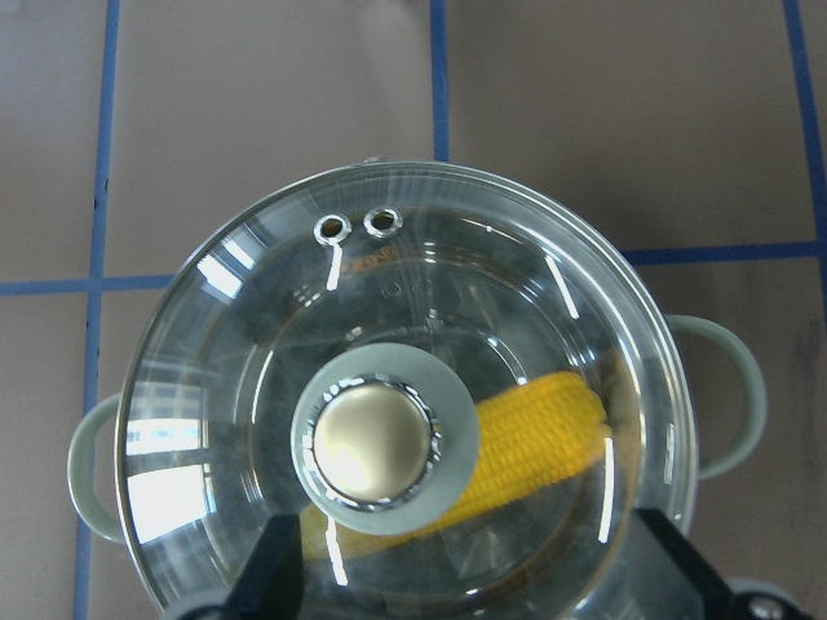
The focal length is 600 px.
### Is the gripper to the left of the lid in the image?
no

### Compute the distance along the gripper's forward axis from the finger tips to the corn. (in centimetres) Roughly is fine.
12 cm

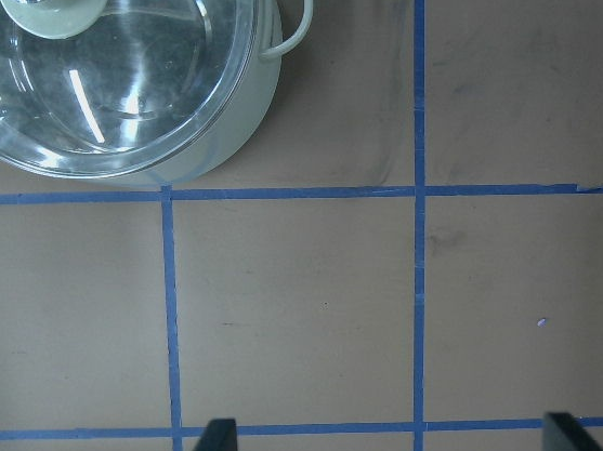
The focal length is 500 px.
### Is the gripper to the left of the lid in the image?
no

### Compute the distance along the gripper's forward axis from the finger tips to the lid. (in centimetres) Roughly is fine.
25 cm

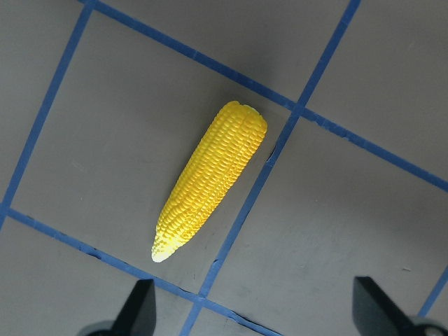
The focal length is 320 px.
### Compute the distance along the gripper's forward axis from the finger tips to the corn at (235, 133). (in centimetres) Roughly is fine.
14 cm

